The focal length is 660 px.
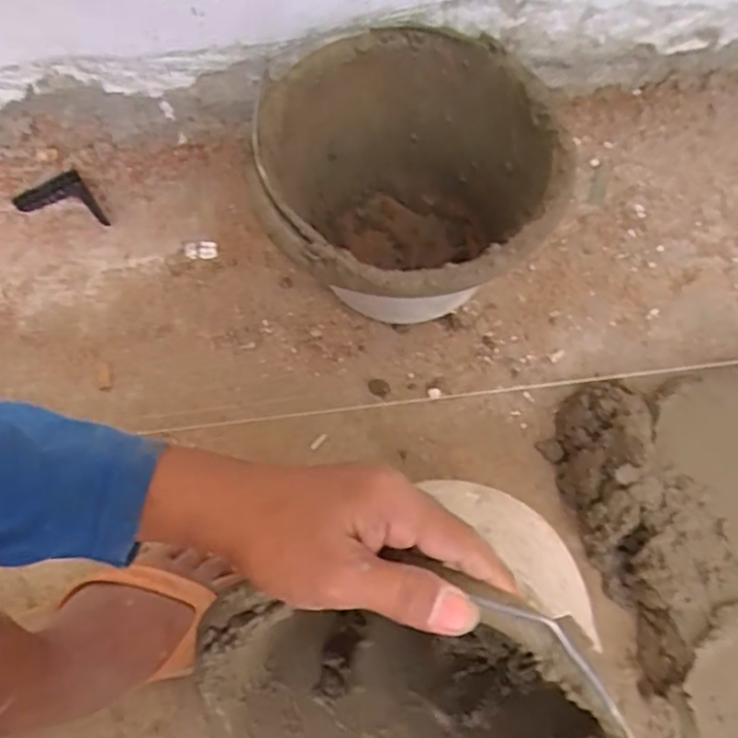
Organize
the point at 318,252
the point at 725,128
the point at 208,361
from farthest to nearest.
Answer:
the point at 725,128 → the point at 208,361 → the point at 318,252

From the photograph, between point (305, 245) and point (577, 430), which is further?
point (577, 430)

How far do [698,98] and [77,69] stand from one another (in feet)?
2.251

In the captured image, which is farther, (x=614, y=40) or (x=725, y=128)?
(x=725, y=128)

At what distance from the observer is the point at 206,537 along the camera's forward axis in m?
0.284

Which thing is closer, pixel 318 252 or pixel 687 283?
pixel 318 252

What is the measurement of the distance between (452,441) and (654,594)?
20.0cm

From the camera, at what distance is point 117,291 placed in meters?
0.676

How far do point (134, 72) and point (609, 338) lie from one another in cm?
54.1

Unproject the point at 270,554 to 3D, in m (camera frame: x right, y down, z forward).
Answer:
(-0.041, 0.078, 0.275)

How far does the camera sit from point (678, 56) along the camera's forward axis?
72.7 cm

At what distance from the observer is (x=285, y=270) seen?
0.674m

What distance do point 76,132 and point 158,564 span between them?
508 mm

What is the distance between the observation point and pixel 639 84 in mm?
753

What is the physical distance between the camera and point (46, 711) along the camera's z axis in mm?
467

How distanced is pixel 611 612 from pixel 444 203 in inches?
16.76

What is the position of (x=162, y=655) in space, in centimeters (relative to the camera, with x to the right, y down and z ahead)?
(-14.8, 20.6, 47.2)

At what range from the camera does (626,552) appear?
0.536 metres

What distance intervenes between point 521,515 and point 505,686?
5.90 inches

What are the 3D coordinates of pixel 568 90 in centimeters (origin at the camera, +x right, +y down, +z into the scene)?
(22.5, -31.5, 74.4)

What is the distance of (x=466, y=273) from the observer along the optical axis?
0.478 meters

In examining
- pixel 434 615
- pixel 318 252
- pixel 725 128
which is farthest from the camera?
pixel 725 128

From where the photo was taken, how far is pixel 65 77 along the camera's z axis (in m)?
0.667
